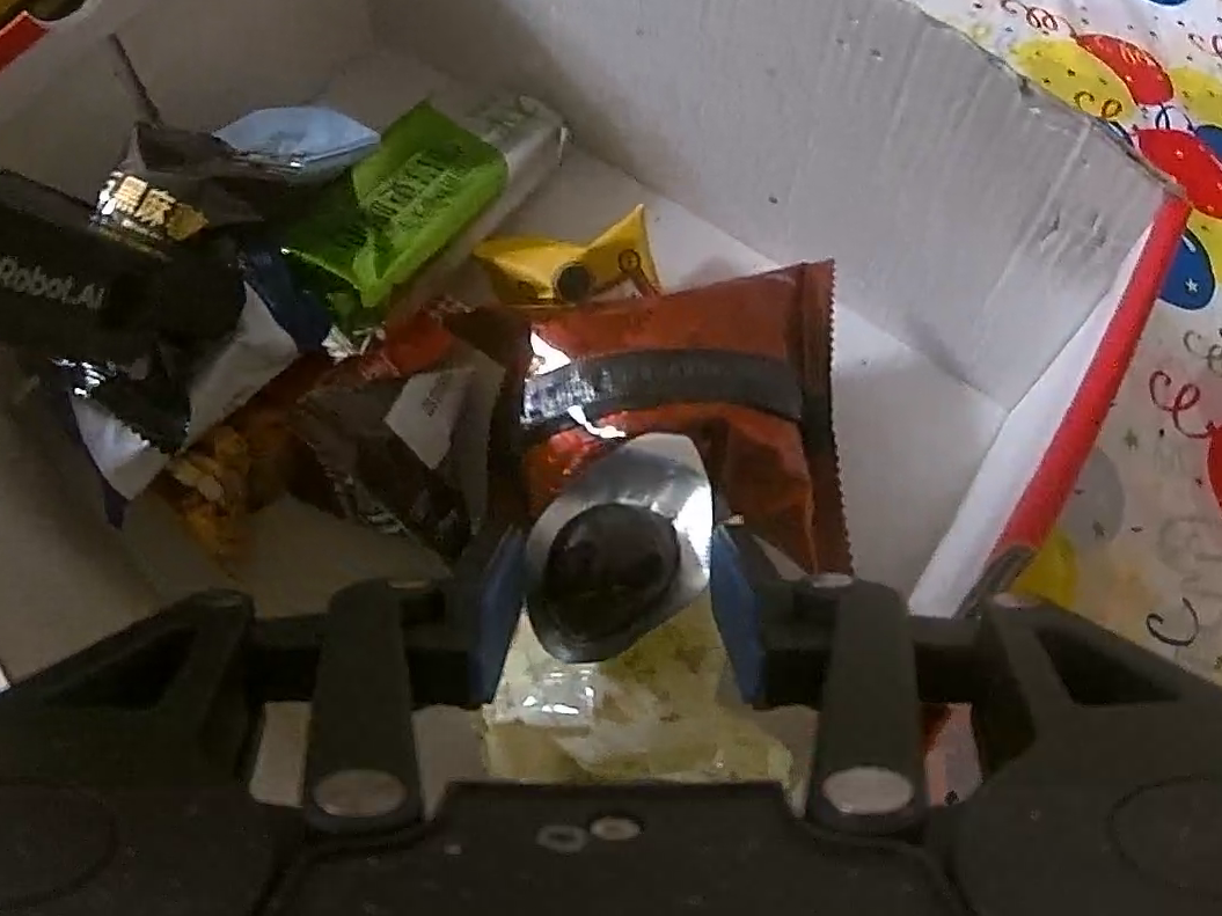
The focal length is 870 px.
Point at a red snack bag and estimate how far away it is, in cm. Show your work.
Pixel: (729, 363)
Edges: (494, 438), (831, 417)
Apparent size = √((831 - 494)² + (438 - 417)²) = 338 px
Actual size ≈ 7.5 cm
Distance = focal length × actual size / apparent size = 870 × 7.5 / 338 = 19.3 cm
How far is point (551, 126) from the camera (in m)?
0.260
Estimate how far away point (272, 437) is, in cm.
20.4
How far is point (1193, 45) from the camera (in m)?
0.318
